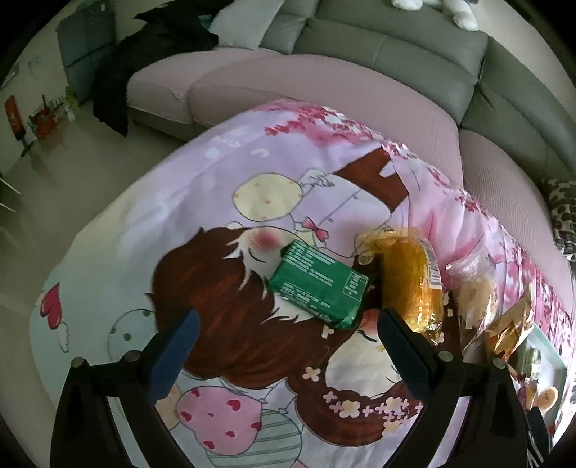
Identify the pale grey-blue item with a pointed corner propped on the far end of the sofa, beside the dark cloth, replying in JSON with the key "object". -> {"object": "cushion"}
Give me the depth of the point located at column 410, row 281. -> 0.145 m
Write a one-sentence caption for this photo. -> A robot gripper reaches over a table with a colourful cartoon tablecloth and several packets, in front of a sofa.
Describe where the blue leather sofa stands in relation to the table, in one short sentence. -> The sofa is actually grey-green and pink rather than blue, and it stands behind the table.
